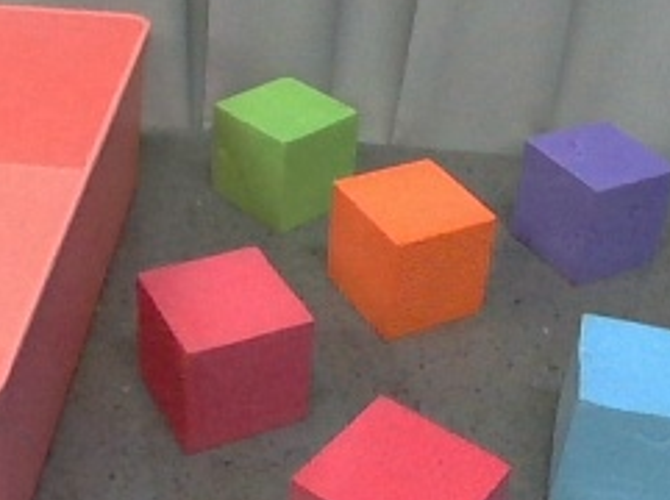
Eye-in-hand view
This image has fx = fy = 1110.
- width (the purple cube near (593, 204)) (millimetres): 80
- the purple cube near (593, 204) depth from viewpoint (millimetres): 584
